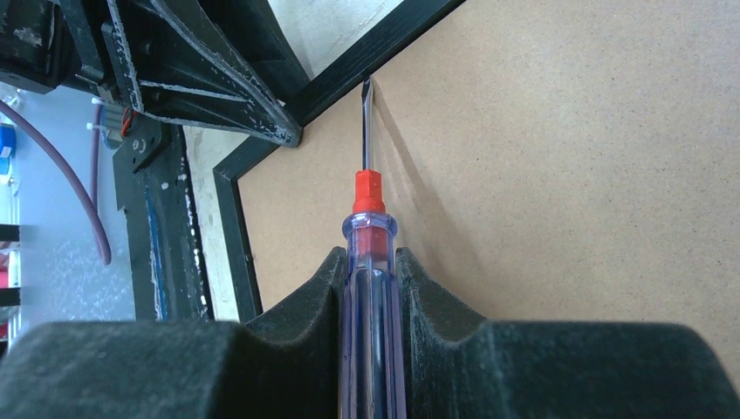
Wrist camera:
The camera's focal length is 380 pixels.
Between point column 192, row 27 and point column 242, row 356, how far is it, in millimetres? Around 168 millimetres.
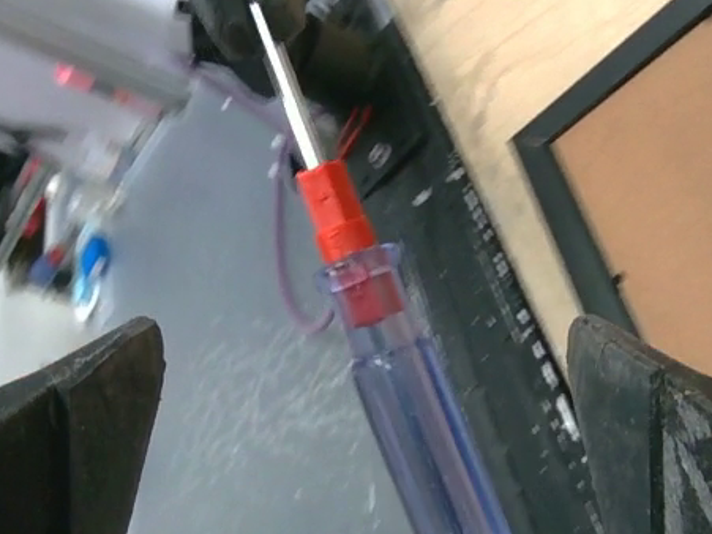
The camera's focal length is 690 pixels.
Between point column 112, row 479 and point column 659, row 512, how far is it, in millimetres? Around 90 millimetres.
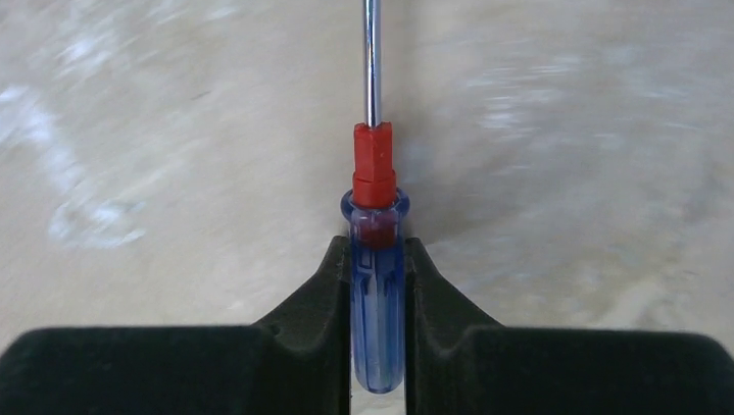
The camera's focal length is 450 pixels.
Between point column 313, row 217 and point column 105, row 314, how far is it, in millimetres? Around 94 millimetres.
